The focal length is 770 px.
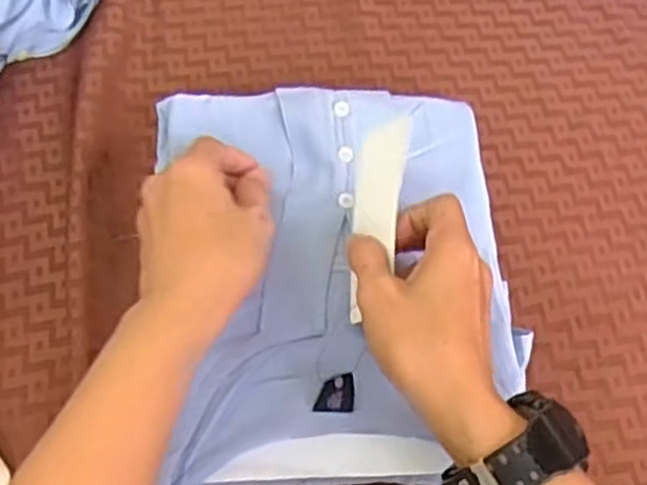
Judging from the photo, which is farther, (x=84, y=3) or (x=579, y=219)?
(x=84, y=3)

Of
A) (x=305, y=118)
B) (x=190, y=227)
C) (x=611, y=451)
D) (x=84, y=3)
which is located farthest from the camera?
(x=84, y=3)

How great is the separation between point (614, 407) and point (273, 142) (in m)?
0.28

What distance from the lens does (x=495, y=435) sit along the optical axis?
344 mm

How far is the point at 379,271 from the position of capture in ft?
1.30

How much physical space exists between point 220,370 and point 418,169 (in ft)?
0.60

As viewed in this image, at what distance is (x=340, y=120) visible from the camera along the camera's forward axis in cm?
52.3

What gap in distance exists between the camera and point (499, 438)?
0.34 m

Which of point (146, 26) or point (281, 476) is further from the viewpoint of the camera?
point (146, 26)

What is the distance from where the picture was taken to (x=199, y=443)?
429mm

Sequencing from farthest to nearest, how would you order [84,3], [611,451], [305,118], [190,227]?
1. [84,3]
2. [305,118]
3. [611,451]
4. [190,227]

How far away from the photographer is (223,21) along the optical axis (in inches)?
24.47

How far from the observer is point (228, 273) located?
383 millimetres

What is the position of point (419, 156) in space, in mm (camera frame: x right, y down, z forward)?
(64, -57, 519)

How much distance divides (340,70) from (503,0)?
158mm

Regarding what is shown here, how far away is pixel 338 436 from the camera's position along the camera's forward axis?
17.18 inches

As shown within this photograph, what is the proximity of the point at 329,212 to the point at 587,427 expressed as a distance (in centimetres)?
20.9

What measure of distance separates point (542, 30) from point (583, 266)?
21.6 centimetres

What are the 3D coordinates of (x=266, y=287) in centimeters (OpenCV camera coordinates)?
(-3.5, 2.8, 47.4)

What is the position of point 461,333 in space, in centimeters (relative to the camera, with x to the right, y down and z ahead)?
(6.7, 4.4, 37.0)

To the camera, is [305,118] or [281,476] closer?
[281,476]

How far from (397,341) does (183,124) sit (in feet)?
0.78

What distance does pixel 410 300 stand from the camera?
380 mm
